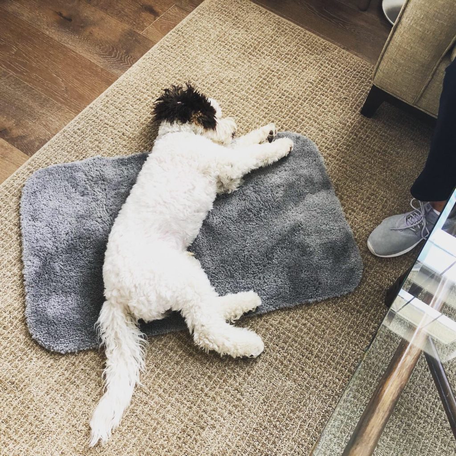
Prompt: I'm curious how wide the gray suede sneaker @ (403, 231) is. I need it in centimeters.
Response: 9.8 cm.

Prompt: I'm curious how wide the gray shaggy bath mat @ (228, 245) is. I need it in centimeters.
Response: 47.6 cm.

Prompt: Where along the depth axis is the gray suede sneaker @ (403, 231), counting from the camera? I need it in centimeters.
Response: 181.3 cm.

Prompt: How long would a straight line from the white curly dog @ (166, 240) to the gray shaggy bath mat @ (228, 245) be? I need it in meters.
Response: 0.195 m.

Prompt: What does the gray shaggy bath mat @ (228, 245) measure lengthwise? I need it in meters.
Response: 0.879 m.

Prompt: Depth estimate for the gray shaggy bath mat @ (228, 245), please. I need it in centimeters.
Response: 183.5 cm.

